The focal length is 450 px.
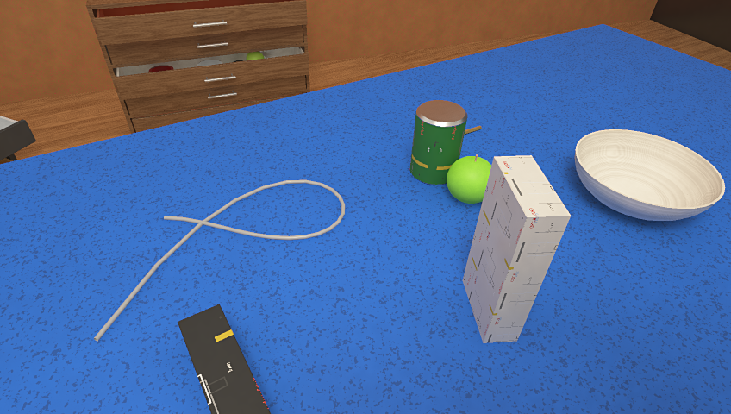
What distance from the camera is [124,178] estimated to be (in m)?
0.692

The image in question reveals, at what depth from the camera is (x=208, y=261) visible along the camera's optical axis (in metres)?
0.568

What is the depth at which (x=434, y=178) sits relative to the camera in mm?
686

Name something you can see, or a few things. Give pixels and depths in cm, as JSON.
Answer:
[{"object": "box", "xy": [512, 246], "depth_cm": 40.2}, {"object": "can", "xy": [437, 140], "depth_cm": 64.3}, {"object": "bowl", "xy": [646, 175], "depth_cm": 71.8}]

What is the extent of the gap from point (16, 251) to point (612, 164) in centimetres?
86.1

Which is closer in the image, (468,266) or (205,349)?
(205,349)

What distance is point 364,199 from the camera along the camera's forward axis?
66.9 centimetres

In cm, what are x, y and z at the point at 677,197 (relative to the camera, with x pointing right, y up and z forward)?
(46.3, 1.3, 67.4)

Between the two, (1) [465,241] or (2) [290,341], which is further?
(1) [465,241]

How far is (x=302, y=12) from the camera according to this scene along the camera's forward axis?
181.6cm

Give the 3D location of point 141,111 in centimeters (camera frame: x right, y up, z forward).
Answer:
(-94.1, 40.1, 191.1)

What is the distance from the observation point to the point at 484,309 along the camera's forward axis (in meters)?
0.479

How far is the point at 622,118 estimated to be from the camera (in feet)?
2.878

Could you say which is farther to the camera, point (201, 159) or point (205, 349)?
point (201, 159)

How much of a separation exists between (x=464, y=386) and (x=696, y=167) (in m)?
0.512

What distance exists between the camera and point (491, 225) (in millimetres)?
450

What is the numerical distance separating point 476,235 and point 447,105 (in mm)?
246

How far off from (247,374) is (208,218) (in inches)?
10.69
